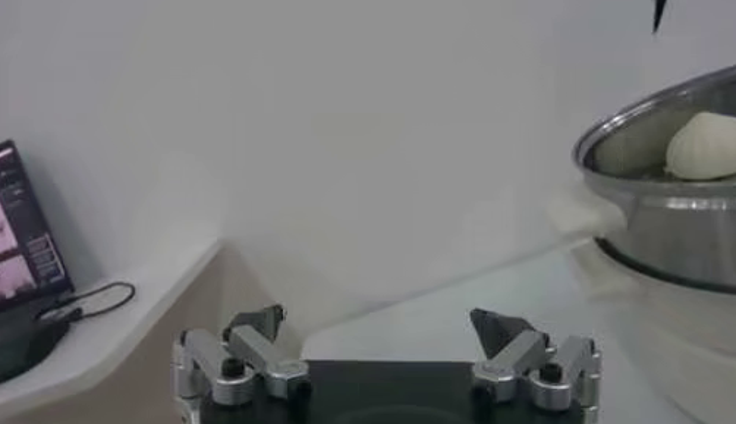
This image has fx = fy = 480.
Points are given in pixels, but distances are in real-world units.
Input: Please compute the straight-line distance between pixel (691, 393) and pixel (167, 24). Roughly is fine.
Output: Approx. 73 cm.
Input: When you look at this photo, can you tell me which of the two, pixel (691, 393) or pixel (167, 90), is positioned farther away from the camera that took it?
Output: Pixel (167, 90).
Input: please estimate depth for pixel (167, 24)
Roughly is fine.
Output: Approx. 66 cm.
Input: For the log: distance between pixel (573, 115) and pixel (365, 18)? Roughly is fine.
Output: Approx. 32 cm.
